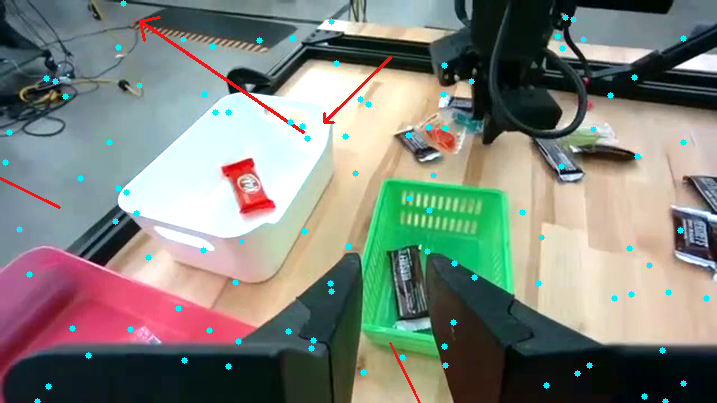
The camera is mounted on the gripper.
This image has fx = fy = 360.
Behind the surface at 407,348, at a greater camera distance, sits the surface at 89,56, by 2547 mm.
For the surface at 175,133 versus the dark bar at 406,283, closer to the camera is the dark bar at 406,283.
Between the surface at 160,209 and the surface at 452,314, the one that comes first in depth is the surface at 452,314.
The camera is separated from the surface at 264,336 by 60 mm.
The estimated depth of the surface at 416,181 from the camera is 342 mm.
